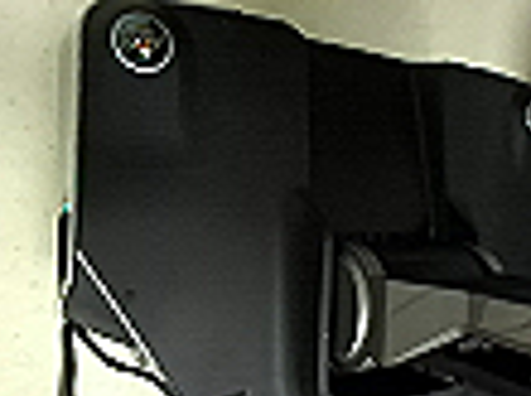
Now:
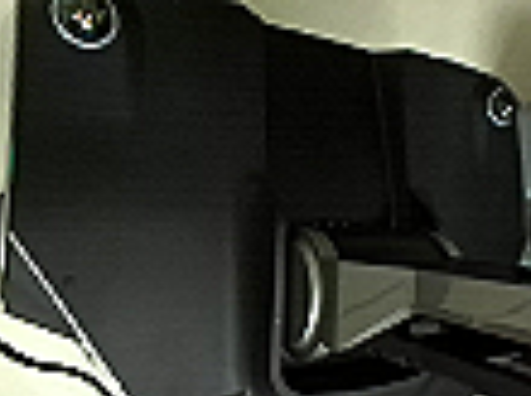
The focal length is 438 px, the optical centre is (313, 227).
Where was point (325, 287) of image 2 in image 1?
[374, 304]
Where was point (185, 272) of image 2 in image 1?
[236, 286]
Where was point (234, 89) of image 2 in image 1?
[280, 107]
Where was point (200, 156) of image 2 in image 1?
[249, 174]
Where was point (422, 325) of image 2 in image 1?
[468, 342]
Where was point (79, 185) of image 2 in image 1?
[138, 204]
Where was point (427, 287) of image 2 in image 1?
[479, 310]
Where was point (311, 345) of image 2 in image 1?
[359, 358]
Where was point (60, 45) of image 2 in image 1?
[118, 70]
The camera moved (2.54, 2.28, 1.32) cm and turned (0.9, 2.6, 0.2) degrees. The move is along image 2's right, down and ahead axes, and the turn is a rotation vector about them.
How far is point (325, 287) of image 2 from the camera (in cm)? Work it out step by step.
Same point in image 1: (374, 304)
Lens distortion: small
Corrected for the turn = (374, 304) rotated by (-0.9, -2.6, -0.2) degrees = (354, 311)
Parallax in x = 354 - 325 = 29 px
Pixels from centre = 354 - 313 = 41 px
Depth = (focal length * move right - pixels from centre * move ahead) / parallax = (438 * 2.54 - 41 * 1.32) / 29 = (1112.52 - 54.12) / 29 = 1058.4 / 29 = 36.5 cm
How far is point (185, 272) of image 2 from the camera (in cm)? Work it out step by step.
Same point in image 1: (236, 286)
Lens distortion: small
Corrected for the turn = (236, 286) rotated by (-0.9, -2.6, -0.2) degrees = (215, 294)
Parallax in x = 215 - 185 = 30 px
Pixels from centre = 215 - 313 = -98 px
Depth = (focal length * move right - pixels from centre * move ahead) / parallax = (438 * 2.54 - (-98) * 1.32) / 30 = (1112.52 - (-129.36)) / 30 = 1241.88 / 30 = 41.4 cm
